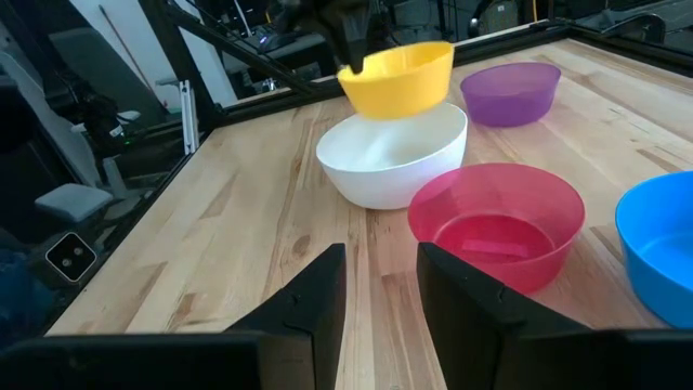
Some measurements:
With the white bowl at (381, 156) and the blue bowl at (655, 206) compared, the object at the greater distance from the fingertips is the white bowl.
Horizontal move in the image needed to bring the purple bowl at (518, 107) to the blue bowl at (655, 206): right.
the on-screen vertical direction for getting the blue bowl at (655, 206) to the purple bowl at (518, 107) is up
Distance to the camera of the blue bowl at (655, 206), compared with the purple bowl at (518, 107): closer.
